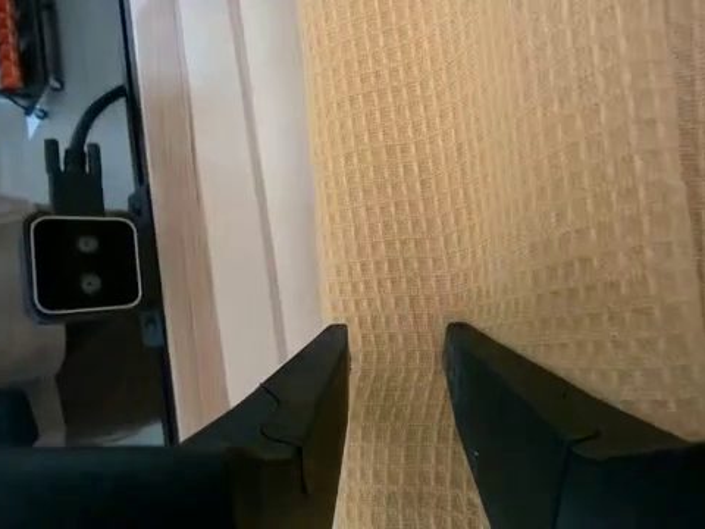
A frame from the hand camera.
Does a leftward translation of the gripper move it toward the bare table strip at (222, 221)?
(A) Yes (B) No
Answer: (A) Yes
Which is it for the bare table strip at (222, 221) to reach the weave at (508, 207): farther from the camera, or closer to it?
(A) closer (B) farther
Answer: (A) closer
Lateral avoidance of the weave at (508, 207): which direction should the gripper move?
(A) left (B) right
Answer: (A) left
If the goal is to widen the gap to the weave at (508, 207), should the gripper travel up or down in the image?
(A) up (B) down
Answer: (B) down
